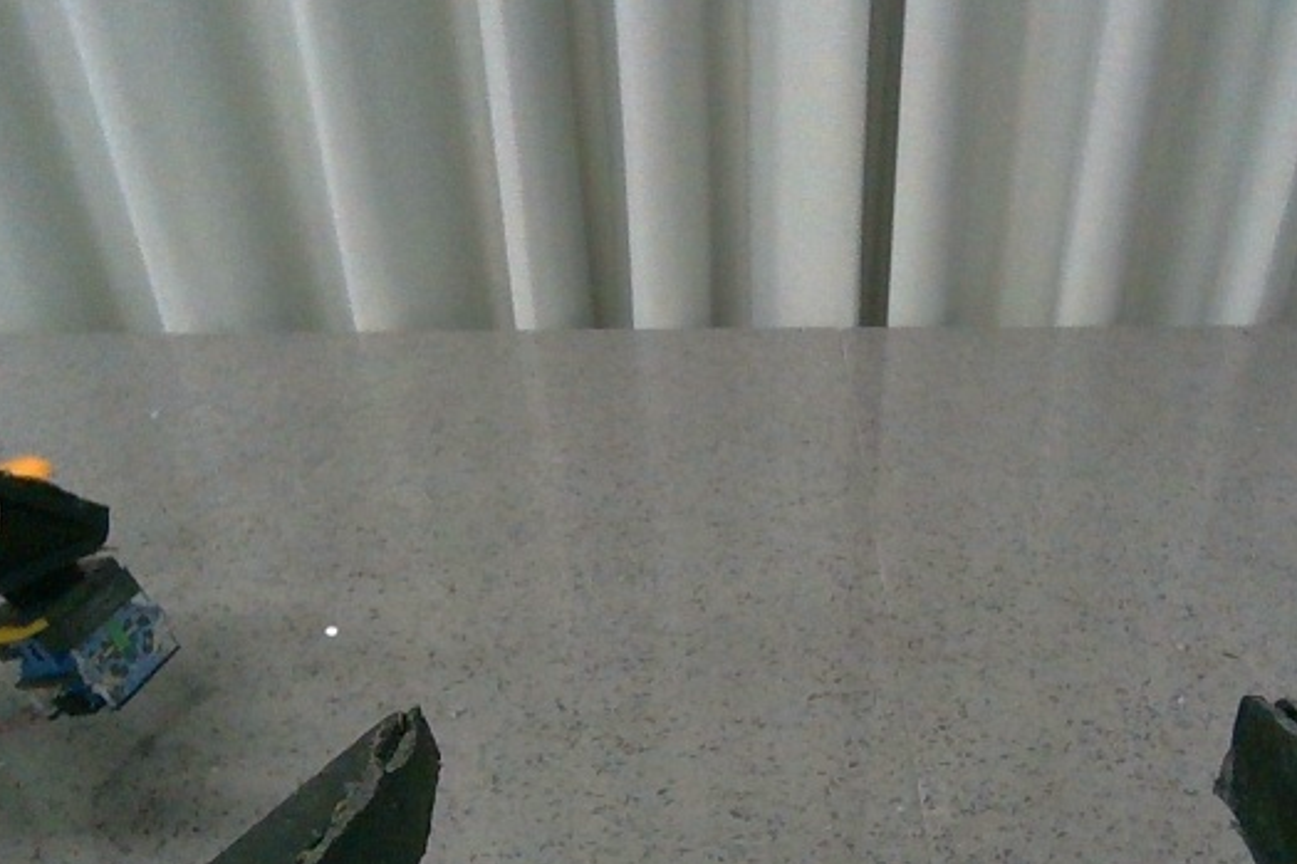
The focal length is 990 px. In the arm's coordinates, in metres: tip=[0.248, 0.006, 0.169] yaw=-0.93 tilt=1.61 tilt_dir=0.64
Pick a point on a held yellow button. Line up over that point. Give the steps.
Held yellow button: pixel (85, 642)
Going straight down, the gripper lands: below the picture
Offset right in the picture ≈ -0.213 m
Offset up in the picture ≈ 0.175 m
Picture right, in the arm's axes = (cos(yaw), sin(yaw)) = (cos(-0.93), sin(-0.93)) = (0.598, -0.802)
Picture up, in the arm's axes = (-sin(yaw), cos(yaw)) = (0.802, 0.598)
Move = offset right × picture right + offset up × picture up = -0.213 × (0.598, -0.802) + 0.175 × (0.802, 0.598) = (0.013, 0.275) m
New position = tip + move = (0.248, 0.006) + (0.013, 0.275) = (0.261, 0.281) m
Length of the move = √(0.013² + 0.275²) = 0.275 m
Lined up before the move (within 0.02 m)? 0.275 ≥ 0.02, so no
